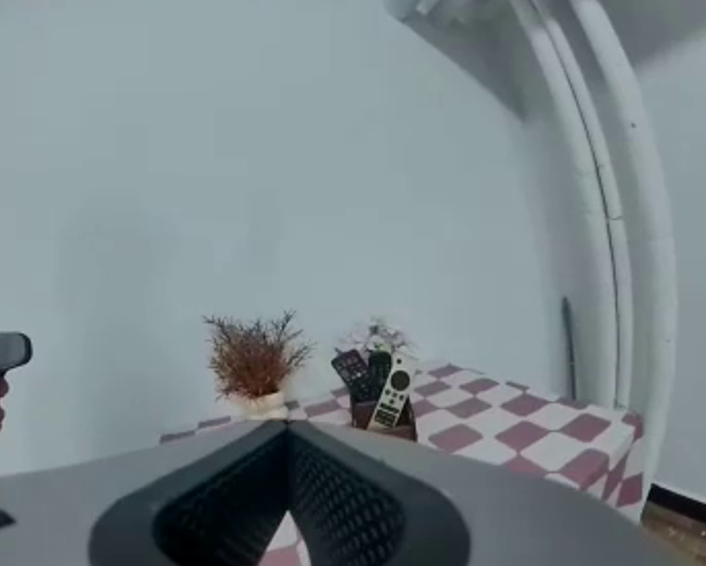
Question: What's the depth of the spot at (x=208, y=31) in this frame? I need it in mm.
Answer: 707

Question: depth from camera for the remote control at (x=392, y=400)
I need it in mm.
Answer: 528

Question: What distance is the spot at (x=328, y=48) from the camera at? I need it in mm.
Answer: 868

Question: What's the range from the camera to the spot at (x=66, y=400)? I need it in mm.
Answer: 556

